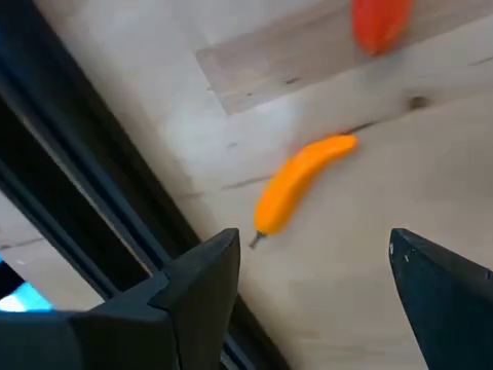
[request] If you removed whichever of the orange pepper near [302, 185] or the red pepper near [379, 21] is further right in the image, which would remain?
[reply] the orange pepper
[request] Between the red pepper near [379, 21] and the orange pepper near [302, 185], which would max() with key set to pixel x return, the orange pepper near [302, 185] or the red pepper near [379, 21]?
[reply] the red pepper
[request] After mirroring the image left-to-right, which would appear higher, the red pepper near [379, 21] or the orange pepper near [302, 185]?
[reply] the red pepper
